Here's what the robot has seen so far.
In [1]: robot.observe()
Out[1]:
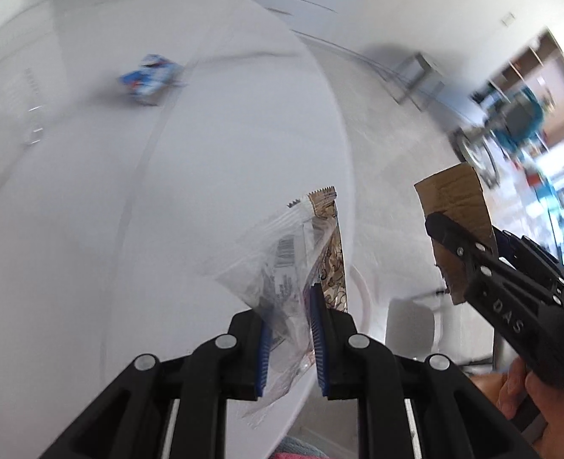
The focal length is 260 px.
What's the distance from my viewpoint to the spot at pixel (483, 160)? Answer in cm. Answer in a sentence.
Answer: From the viewpoint of this photo, the spot at pixel (483, 160) is 181 centimetres away.
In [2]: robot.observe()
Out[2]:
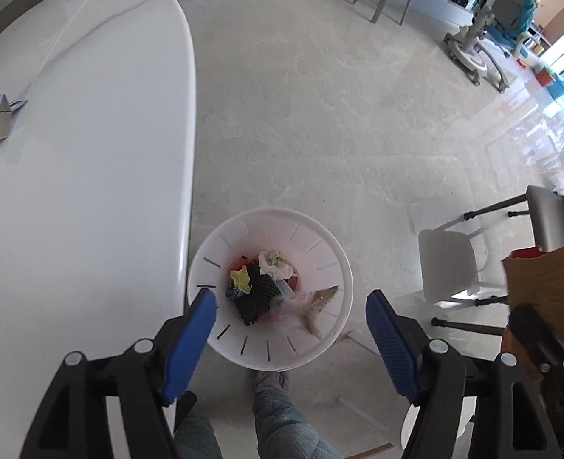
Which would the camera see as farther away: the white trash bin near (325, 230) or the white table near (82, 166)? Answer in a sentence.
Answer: Of the white trash bin near (325, 230) and the white table near (82, 166), the one sitting further away is the white trash bin.
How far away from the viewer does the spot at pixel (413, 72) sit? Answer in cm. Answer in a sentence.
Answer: In camera coordinates, the spot at pixel (413, 72) has a depth of 122 centimetres.
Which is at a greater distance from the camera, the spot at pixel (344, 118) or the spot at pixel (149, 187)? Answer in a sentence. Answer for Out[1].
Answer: From the camera's viewpoint, the farther of the spot at pixel (344, 118) and the spot at pixel (149, 187) is the spot at pixel (344, 118).
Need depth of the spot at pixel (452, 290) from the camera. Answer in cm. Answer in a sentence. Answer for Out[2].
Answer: From the lens, the spot at pixel (452, 290) is about 98 centimetres away.
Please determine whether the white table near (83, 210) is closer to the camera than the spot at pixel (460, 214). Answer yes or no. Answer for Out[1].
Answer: No.
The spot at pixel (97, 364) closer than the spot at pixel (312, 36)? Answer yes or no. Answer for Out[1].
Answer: Yes.
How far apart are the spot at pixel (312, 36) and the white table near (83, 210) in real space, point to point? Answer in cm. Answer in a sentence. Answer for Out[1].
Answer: Measured in 3D, the distance from the spot at pixel (312, 36) to the white table near (83, 210) is 213 centimetres.
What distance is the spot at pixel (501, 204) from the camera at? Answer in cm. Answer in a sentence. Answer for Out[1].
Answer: The camera sees the spot at pixel (501, 204) at a depth of 191 centimetres.
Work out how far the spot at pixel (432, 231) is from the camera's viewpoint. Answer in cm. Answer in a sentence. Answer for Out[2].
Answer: From where the picture was taken, the spot at pixel (432, 231) is about 101 centimetres away.
